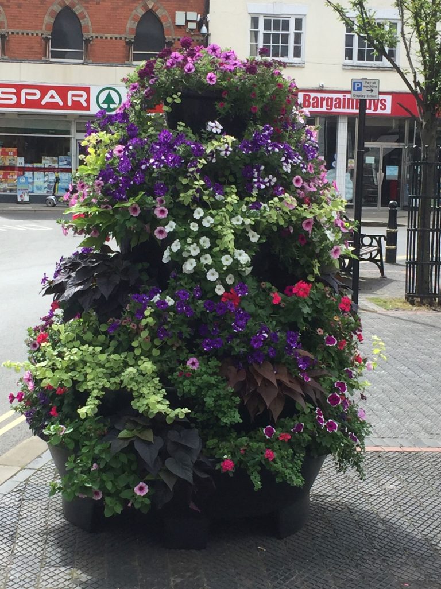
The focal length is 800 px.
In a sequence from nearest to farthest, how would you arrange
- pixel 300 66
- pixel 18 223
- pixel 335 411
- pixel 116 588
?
pixel 116 588, pixel 335 411, pixel 18 223, pixel 300 66

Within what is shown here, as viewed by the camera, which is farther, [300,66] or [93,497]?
[300,66]

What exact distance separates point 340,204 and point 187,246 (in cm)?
94

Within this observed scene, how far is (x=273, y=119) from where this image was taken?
4145 millimetres

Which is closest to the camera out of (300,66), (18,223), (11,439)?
(11,439)

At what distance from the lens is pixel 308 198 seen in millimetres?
4105

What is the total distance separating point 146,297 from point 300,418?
931 mm

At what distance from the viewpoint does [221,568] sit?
360cm

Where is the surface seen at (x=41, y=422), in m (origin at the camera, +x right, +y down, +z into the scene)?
(-0.89, 0.64, 4.01)

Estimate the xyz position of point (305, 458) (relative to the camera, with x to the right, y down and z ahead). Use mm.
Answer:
(407, 788, 3869)

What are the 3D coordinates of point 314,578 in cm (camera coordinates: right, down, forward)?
(41, 125, 355)

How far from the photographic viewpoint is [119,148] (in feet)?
13.0

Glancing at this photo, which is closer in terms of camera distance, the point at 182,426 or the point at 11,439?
the point at 182,426

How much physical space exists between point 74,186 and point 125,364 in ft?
3.34

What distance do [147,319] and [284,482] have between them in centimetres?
100

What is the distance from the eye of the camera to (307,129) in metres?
4.29

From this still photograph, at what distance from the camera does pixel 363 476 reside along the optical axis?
4.21 metres

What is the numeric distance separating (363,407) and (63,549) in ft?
10.4

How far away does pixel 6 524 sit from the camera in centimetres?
402

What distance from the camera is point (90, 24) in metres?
28.1

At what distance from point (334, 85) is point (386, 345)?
2200cm

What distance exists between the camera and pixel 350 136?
99.5ft
